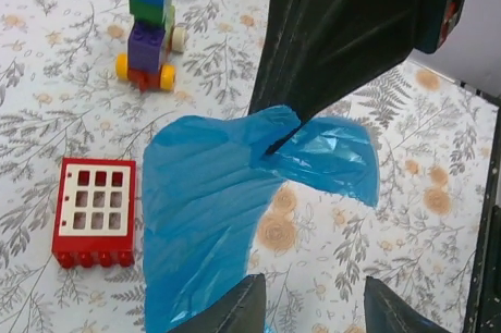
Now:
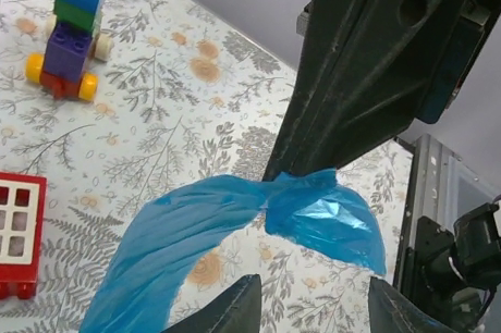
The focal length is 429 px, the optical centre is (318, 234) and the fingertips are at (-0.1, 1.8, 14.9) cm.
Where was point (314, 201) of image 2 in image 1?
[312, 138]
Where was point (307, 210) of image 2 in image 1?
[306, 147]
